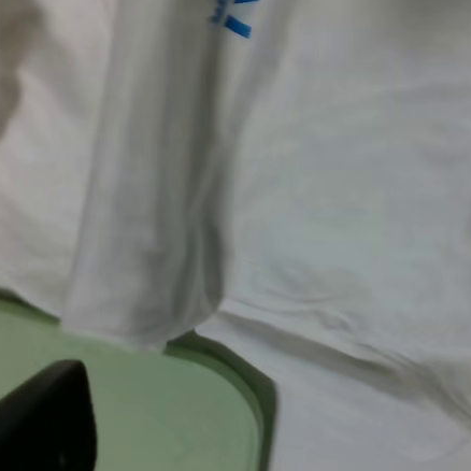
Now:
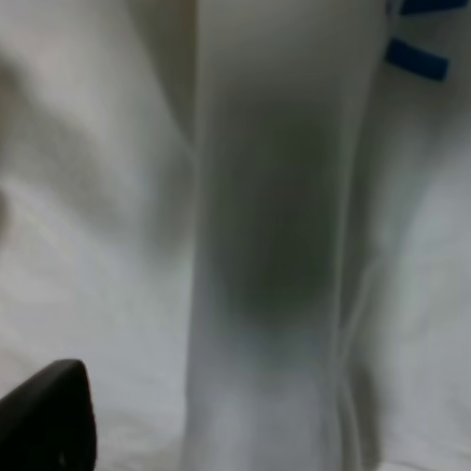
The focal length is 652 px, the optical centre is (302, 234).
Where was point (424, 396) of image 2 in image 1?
[251, 248]
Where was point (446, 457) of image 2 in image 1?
[264, 296]
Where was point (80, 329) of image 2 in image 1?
[48, 180]
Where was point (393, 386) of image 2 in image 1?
[233, 239]
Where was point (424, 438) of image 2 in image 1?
[251, 280]
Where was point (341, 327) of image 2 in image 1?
[204, 192]
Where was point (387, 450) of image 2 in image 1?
[228, 288]
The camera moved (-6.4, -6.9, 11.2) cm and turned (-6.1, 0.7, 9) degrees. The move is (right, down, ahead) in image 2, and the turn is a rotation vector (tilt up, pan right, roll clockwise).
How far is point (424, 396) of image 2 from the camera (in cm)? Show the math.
In image 1: (251, 248)
Lens distortion: small
Corrected for the turn = (251, 248) rotated by (6.1, -0.7, -9) degrees = (240, 187)
Shift in y = 187 - 396 = -209 px
Pixels from centre = 187 - 234 = -47 px
Depth = (focal length * move down - pixels from centre * move ahead) / shift = (652 * (-6.9) - (-47) * 11.2) / (-209) = (-4498.8 - (-526.4)) / (-209) = -3972.4 / (-209) = 19.0 cm
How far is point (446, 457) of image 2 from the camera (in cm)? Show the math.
In image 1: (264, 296)
Lens distortion: small
Corrected for the turn = (264, 296) rotated by (6.1, -0.7, -9) degrees = (261, 232)
Shift in y = 232 - 457 = -225 px
Pixels from centre = 232 - 234 = -2 px
Depth = (focal length * move down - pixels from centre * move ahead) / shift = (652 * (-6.9) - (-2) * 11.2) / (-225) = (-4498.8 - (-22.4)) / (-225) = -4476.4 / (-225) = 19.9 cm
